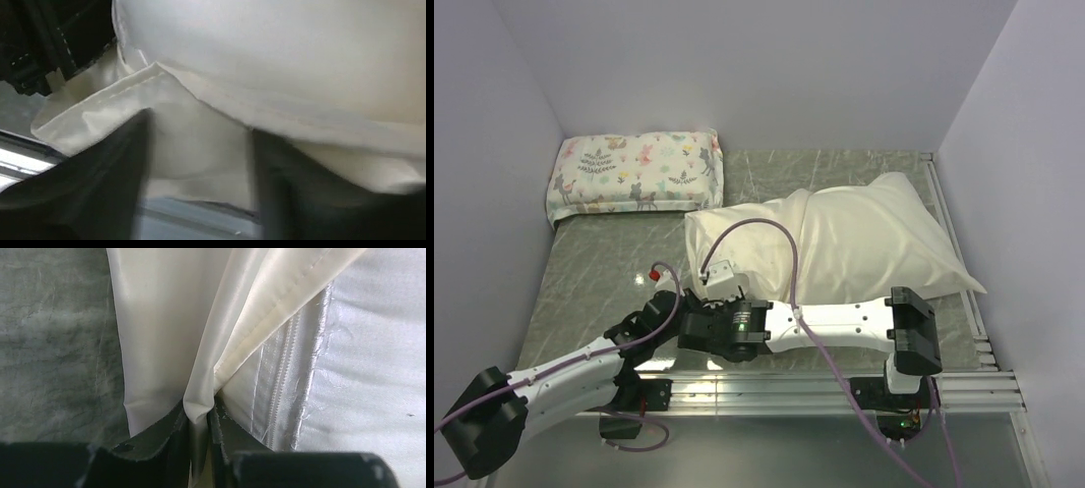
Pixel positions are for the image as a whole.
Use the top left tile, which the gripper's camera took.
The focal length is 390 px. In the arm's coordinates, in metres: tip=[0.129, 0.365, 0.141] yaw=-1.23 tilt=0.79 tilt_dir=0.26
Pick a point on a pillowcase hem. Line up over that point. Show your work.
Pillowcase hem: pixel (181, 125)
Spot straight below the gripper: (198, 121)
Error right in the image: about -0.007 m
Error up in the image: about -0.001 m
Image right, in the arm's axes = (cos(yaw), sin(yaw)) = (cos(-1.23), sin(-1.23)) = (0.334, -0.942)
Image up, in the arm's axes = (-sin(yaw), cos(yaw)) = (0.942, 0.334)
Move = error right * image right + error up * image up = -0.007 * (0.334, -0.942) + (-0.001) * (0.942, 0.334) = (-0.003, 0.006) m
Target = tip + move = (0.129, 0.365) + (-0.003, 0.006) = (0.126, 0.371) m
Length of the move = sqrt((-0.003)^2 + 0.006^2) = 0.007 m
Lined up before moving (within 0.02 m)? 0.007 < 0.02, so yes
